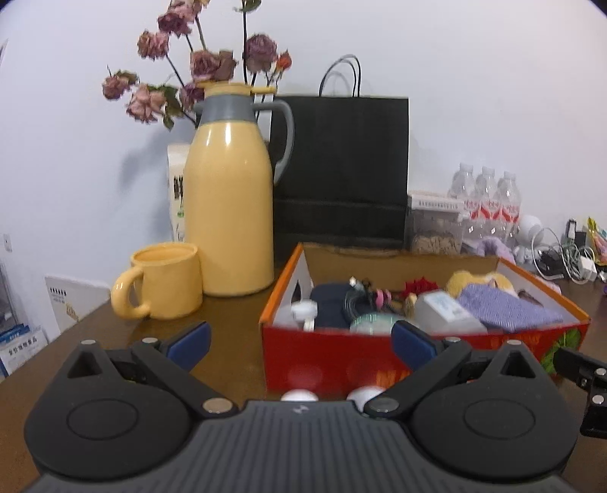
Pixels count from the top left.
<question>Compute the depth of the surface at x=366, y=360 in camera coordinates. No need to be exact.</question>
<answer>19 cm</answer>
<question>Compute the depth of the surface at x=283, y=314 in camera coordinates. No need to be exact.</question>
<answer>25 cm</answer>
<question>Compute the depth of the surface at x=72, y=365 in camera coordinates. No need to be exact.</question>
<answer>6 cm</answer>
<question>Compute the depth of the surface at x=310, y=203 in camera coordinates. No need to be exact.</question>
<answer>50 cm</answer>
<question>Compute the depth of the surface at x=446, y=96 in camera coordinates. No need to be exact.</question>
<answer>51 cm</answer>
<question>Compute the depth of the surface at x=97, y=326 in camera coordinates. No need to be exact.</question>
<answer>29 cm</answer>
